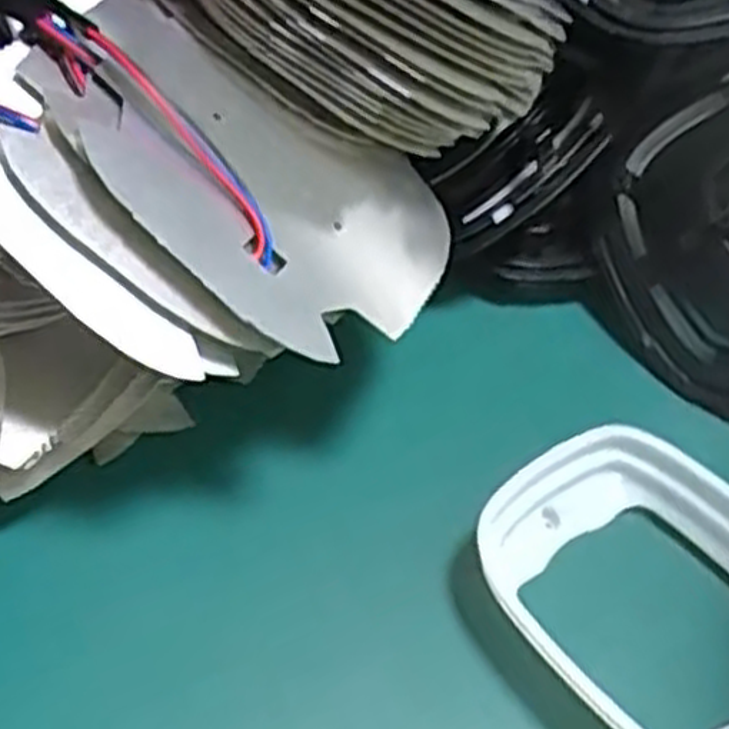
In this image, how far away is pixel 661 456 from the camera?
353mm

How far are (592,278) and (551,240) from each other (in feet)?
0.071

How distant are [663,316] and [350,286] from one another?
0.488ft

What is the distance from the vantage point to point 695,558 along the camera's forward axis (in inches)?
13.93

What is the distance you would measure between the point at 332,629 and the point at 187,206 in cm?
13.2

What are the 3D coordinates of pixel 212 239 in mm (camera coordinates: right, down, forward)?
(-43, -35, 289)

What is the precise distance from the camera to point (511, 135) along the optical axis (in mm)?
404

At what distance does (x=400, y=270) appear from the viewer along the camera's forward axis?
1.079ft

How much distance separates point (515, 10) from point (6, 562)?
0.795ft

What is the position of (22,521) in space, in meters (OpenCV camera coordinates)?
(-0.106, 0.048, 0.315)

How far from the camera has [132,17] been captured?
320mm

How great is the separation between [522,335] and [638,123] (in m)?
0.094

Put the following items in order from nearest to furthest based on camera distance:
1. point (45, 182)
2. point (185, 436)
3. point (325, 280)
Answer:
point (45, 182), point (325, 280), point (185, 436)

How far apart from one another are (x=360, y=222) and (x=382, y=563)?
0.107 m

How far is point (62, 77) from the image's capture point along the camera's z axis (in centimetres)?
29.3

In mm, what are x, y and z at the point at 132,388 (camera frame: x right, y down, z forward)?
(-71, 7, 314)

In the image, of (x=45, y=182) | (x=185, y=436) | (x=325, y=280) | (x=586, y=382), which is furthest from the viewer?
(x=586, y=382)

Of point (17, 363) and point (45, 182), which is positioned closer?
point (45, 182)

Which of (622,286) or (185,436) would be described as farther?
(622,286)

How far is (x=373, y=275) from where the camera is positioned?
0.320 metres

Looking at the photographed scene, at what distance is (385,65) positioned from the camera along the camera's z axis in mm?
323

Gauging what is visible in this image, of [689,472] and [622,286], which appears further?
[622,286]

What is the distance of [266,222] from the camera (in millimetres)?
299
